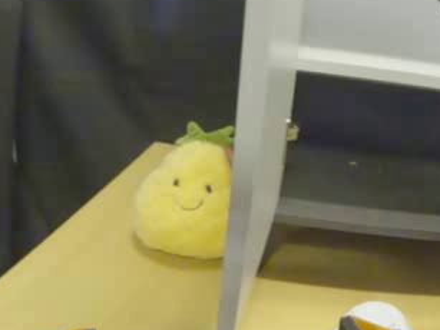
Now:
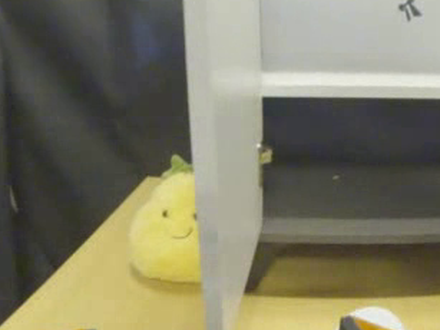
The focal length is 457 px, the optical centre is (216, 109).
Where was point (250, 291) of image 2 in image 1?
[259, 274]
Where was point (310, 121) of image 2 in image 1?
[336, 102]
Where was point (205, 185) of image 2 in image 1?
[244, 158]
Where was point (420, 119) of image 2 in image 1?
out of view
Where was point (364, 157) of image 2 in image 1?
[382, 145]
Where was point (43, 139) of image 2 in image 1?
[54, 96]
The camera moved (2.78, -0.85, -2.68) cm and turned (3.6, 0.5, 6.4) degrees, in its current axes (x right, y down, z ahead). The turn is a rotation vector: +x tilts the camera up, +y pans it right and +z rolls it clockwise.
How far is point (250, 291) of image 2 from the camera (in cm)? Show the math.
In image 1: (259, 274)
Lens distortion: too large to triangulate
Estimated depth ≈ 61.8 cm
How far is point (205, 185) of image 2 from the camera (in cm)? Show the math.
In image 1: (244, 158)
Lens distortion: too large to triangulate
Estimated depth ≈ 31.3 cm
